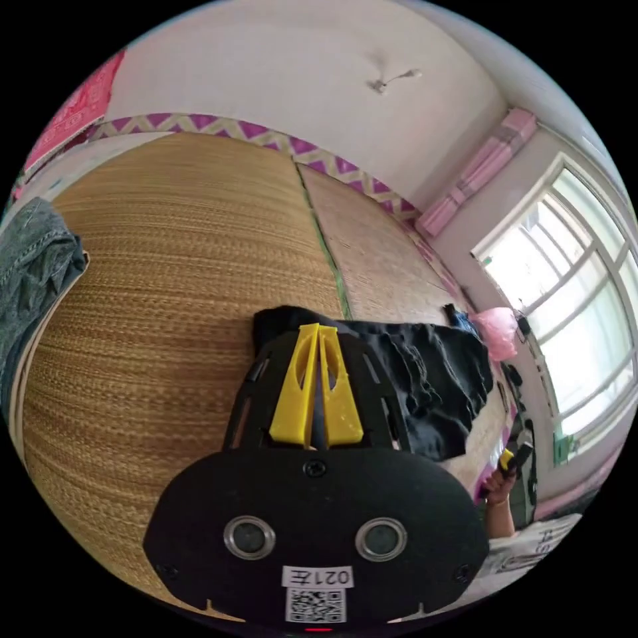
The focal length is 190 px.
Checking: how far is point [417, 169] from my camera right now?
Its depth is about 1206 millimeters.

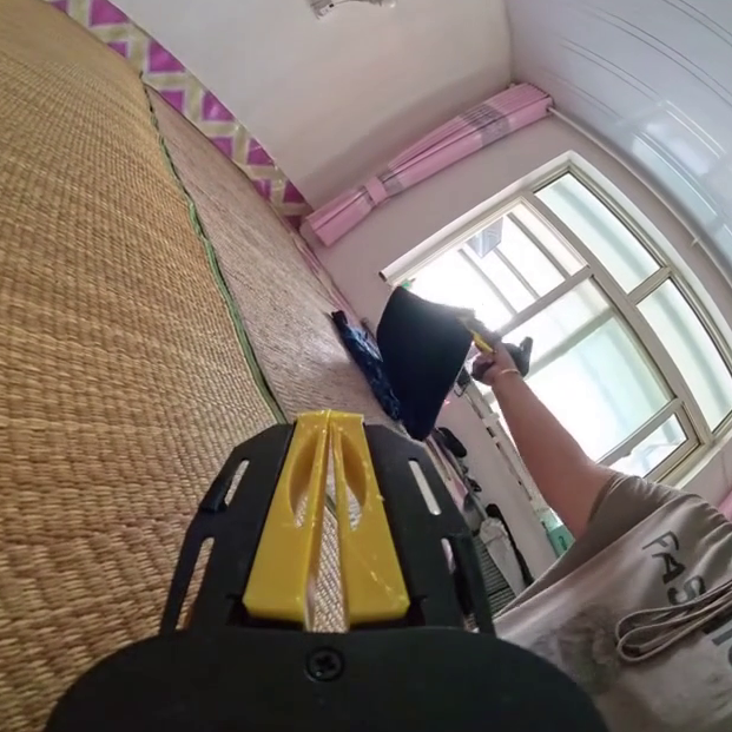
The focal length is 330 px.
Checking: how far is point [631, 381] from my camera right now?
Its depth is about 1606 millimeters.

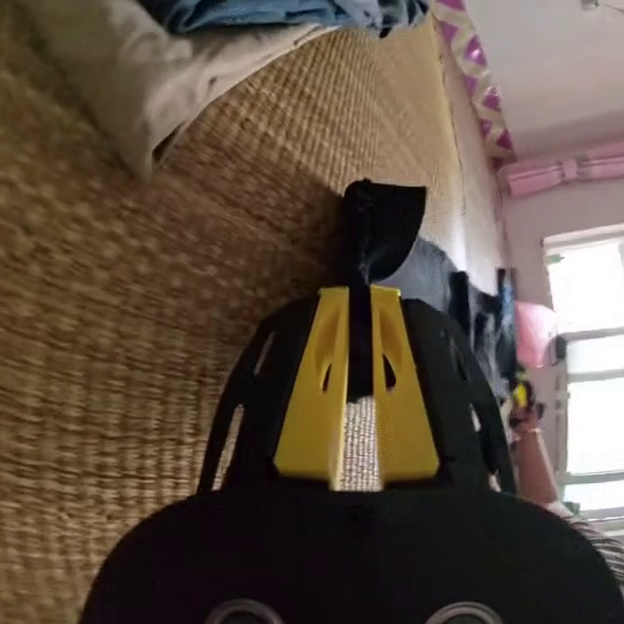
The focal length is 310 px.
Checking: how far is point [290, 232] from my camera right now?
Its depth is about 180 millimeters.

